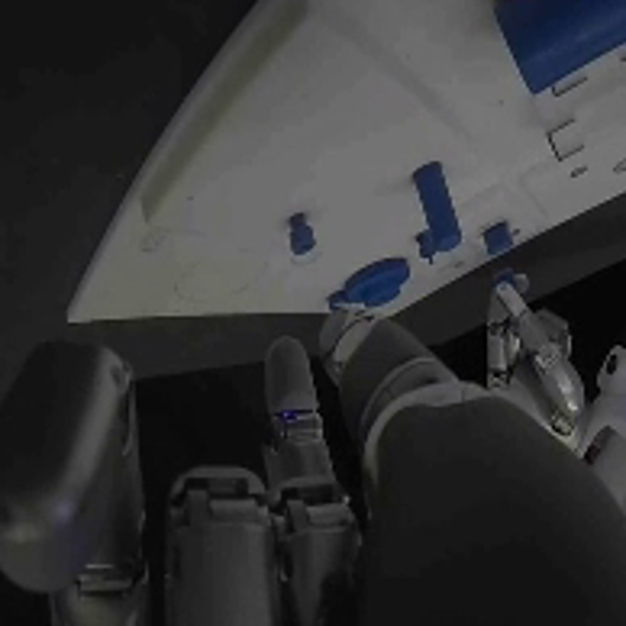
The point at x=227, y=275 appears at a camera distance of 30.6 centimetres.
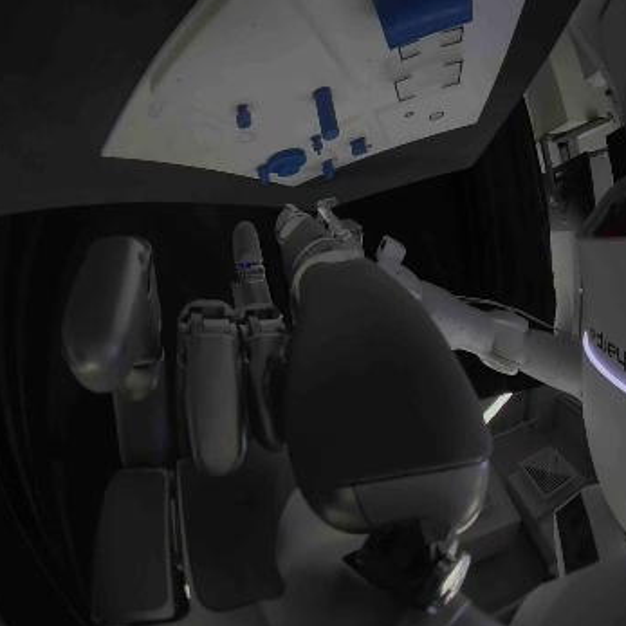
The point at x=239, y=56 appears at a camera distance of 12.0 centimetres.
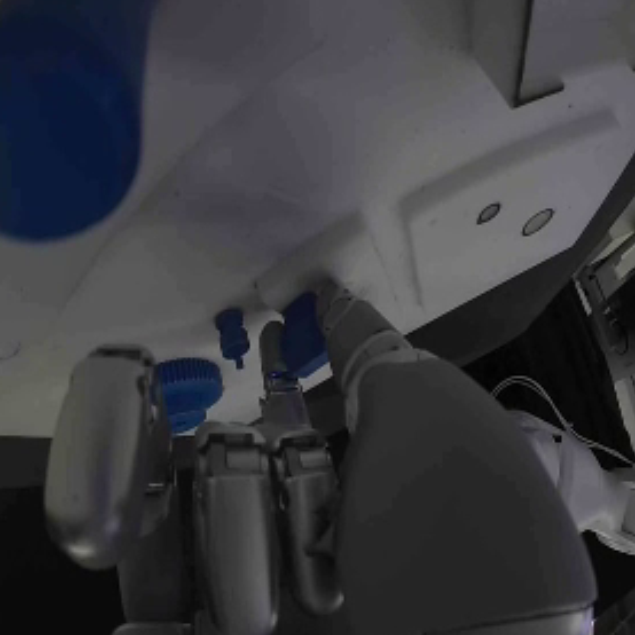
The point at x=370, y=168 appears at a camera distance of 10.2 centimetres.
